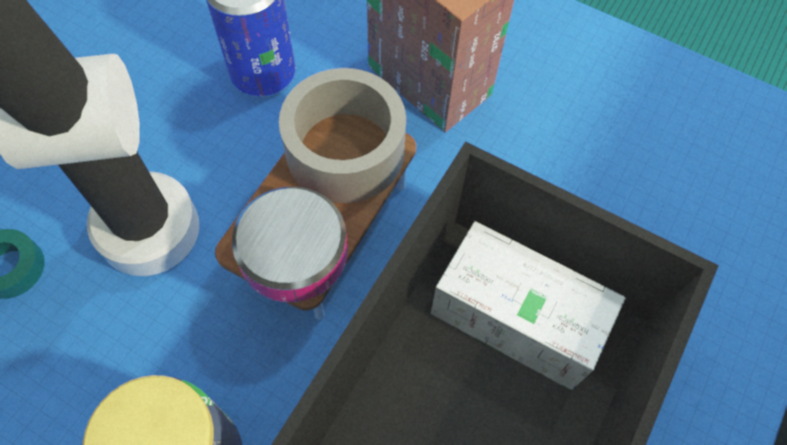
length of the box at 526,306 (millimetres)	129
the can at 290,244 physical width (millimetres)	83
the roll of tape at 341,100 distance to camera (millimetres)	589
